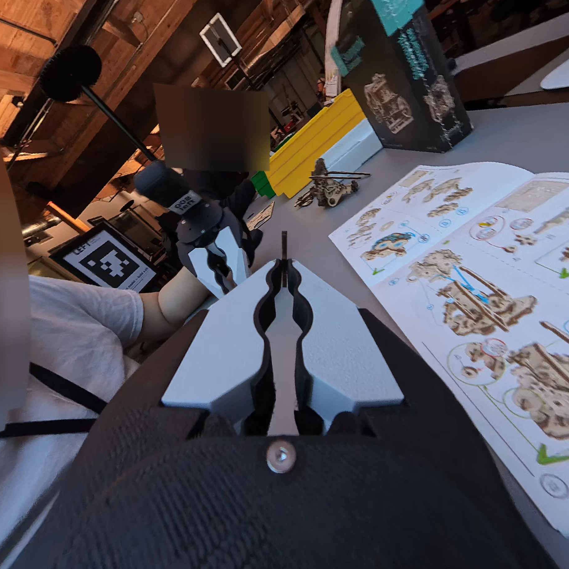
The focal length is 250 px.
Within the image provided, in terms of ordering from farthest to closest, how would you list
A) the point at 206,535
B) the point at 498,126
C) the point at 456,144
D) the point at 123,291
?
1. the point at 123,291
2. the point at 456,144
3. the point at 498,126
4. the point at 206,535

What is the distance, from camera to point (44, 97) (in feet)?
10.580

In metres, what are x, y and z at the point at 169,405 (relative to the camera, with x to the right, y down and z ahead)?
(-0.029, 0.031, 0.064)

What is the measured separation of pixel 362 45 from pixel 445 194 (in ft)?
0.710

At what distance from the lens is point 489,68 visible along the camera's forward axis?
0.378 metres

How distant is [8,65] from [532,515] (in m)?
5.337

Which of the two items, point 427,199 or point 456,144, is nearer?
point 427,199

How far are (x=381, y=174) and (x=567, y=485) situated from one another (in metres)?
0.371

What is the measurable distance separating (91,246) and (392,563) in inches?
47.36

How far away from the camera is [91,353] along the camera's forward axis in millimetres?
370

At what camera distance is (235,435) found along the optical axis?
0.186ft

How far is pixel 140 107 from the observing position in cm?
448.8

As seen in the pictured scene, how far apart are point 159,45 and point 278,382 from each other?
19.217ft

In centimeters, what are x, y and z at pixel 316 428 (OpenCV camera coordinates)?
(2.0, 8.9, 15.6)

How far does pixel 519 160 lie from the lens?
0.654 feet

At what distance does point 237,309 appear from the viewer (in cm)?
9.6

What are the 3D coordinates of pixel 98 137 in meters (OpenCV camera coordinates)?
(-3.468, -2.744, 4.656)

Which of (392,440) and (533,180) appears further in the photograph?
(533,180)

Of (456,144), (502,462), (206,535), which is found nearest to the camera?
(206,535)

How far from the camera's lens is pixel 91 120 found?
4463 millimetres

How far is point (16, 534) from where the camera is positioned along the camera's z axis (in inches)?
8.86

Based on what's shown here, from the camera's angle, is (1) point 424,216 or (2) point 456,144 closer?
(1) point 424,216

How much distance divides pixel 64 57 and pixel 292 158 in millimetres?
1785
